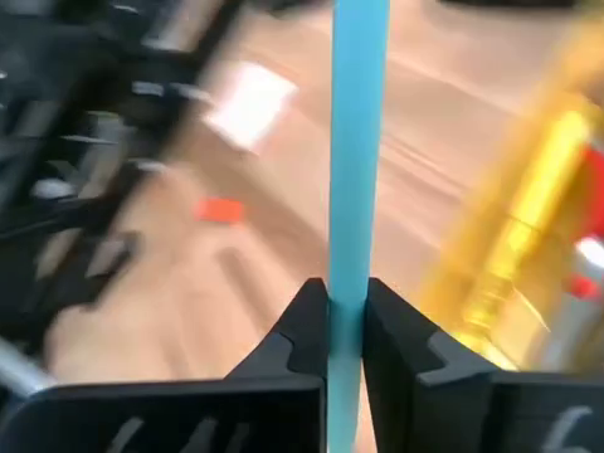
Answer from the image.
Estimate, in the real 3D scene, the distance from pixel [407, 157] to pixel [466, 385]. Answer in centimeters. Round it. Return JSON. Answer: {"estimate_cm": 24}
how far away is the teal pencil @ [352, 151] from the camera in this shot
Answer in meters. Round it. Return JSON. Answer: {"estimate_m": 0.08}
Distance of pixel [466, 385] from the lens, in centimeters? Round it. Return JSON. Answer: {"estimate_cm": 5}
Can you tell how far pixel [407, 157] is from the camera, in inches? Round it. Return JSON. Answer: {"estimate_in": 11}
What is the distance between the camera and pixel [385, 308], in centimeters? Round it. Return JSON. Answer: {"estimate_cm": 9}
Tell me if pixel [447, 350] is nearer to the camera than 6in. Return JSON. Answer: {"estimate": true}
